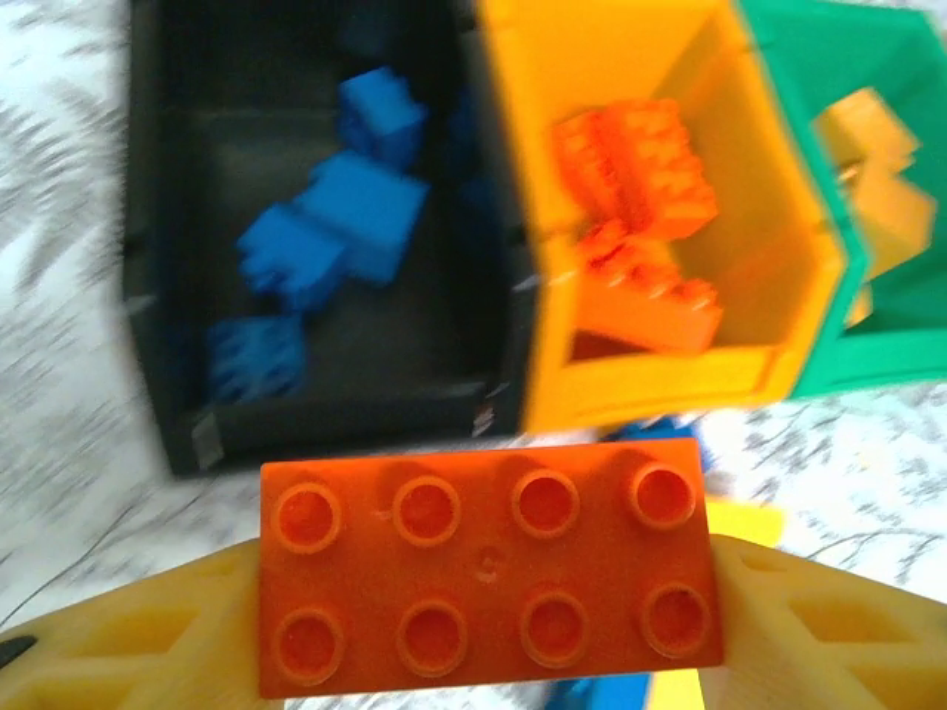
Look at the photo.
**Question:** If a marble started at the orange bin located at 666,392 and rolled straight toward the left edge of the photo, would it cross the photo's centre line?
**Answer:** Yes

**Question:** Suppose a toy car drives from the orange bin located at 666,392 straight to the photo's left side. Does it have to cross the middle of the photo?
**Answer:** Yes

